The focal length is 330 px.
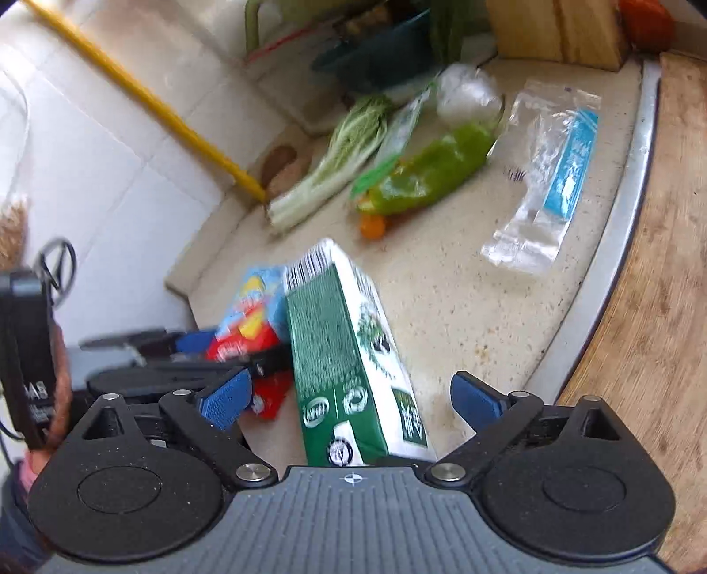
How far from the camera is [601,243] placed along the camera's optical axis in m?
0.135

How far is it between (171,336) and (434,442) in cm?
19.4

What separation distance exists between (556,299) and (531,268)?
0.023 meters

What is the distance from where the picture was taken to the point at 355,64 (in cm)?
33.2

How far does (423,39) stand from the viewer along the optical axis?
0.297 metres

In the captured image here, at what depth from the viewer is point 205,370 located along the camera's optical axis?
0.155 m

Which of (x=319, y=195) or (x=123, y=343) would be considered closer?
(x=123, y=343)

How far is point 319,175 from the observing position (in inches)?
12.30

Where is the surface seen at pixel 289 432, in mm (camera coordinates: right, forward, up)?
(-43, 206, -90)

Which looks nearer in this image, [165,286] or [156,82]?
[156,82]

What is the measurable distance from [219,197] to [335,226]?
0.243 meters

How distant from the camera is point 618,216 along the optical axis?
13.4cm

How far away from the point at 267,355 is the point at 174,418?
0.125 m

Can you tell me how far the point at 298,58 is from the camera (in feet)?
1.246

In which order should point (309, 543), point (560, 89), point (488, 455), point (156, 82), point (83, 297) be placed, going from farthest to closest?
1. point (83, 297)
2. point (156, 82)
3. point (560, 89)
4. point (488, 455)
5. point (309, 543)

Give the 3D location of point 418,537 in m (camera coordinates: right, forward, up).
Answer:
(0.010, 0.040, -0.037)

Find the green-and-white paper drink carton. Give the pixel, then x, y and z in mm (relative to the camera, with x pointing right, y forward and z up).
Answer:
(348, 352), at (-2, 141, -23)

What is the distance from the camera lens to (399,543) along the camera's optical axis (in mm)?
39
